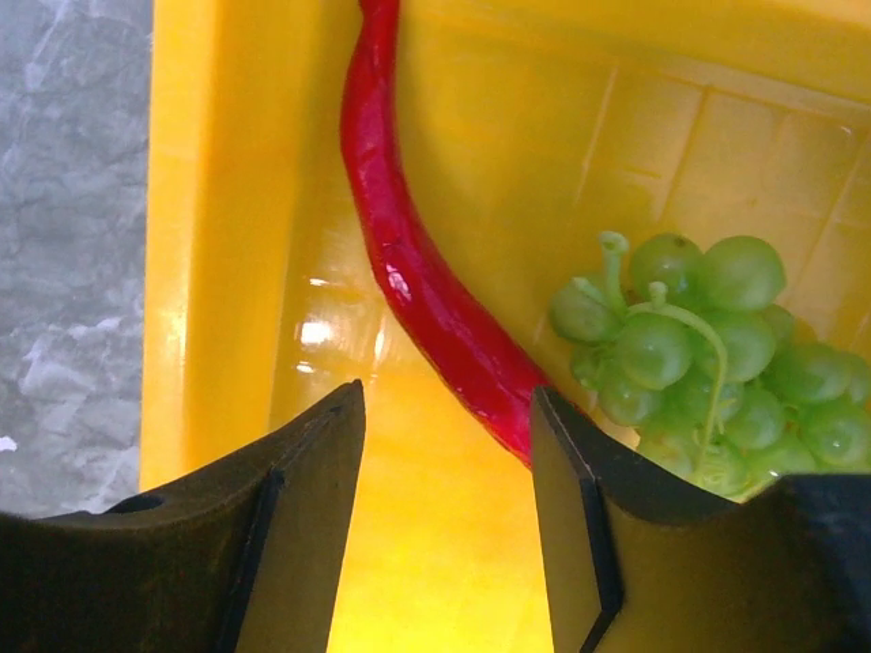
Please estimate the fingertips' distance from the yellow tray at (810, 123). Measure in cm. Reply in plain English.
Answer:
From the end effector fingertips to the yellow tray it is 13.1cm.
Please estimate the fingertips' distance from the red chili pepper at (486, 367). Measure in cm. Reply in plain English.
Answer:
From the end effector fingertips to the red chili pepper it is 2.1cm.
